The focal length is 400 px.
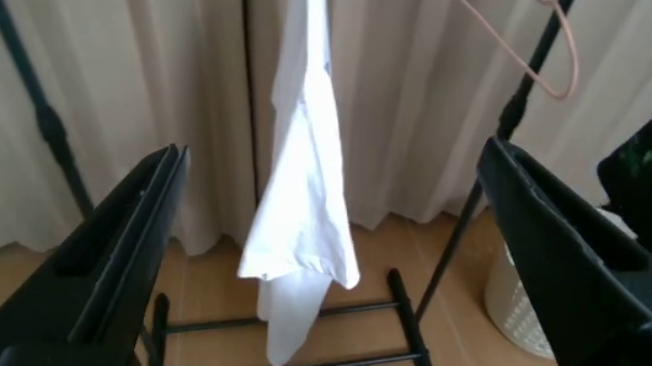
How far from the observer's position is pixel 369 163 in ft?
4.154

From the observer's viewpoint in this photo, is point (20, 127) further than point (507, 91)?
No

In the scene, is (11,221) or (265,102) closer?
(265,102)

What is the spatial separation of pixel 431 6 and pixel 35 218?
1.324 meters

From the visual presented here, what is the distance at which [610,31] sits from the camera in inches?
41.59

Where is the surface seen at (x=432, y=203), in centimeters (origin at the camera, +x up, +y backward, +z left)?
(-6.9, -142.3, -36.7)

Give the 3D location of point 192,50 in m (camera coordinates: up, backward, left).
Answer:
(0.310, -0.916, 0.313)

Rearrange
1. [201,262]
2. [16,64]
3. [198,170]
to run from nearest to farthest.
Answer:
[16,64]
[198,170]
[201,262]

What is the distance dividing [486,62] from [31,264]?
1.538 meters

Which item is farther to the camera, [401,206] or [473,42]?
[401,206]

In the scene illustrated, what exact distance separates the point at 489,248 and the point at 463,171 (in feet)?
1.074

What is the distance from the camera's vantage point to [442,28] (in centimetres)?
102.1

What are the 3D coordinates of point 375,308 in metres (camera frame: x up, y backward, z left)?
(-0.395, -1.283, -0.154)

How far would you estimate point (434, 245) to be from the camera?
148.9 cm

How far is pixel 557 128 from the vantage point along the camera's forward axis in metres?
1.293

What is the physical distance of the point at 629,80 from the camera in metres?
1.192

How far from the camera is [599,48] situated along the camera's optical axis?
3.575ft

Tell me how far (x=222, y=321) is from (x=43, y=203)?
666 mm

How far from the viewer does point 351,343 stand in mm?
1199

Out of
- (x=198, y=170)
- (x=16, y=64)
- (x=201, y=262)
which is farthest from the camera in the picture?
(x=201, y=262)

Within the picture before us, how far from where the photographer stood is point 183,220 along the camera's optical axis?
123.9cm

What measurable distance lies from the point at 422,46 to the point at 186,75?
58.0cm

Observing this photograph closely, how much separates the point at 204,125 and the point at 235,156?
0.116 meters
